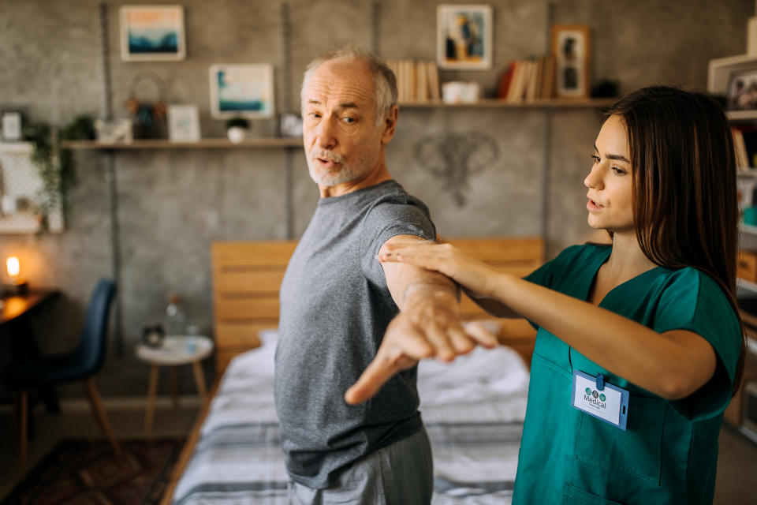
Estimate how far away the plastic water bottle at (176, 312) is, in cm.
366.8
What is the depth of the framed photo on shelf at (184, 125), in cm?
348.8
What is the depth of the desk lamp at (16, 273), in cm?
350.0
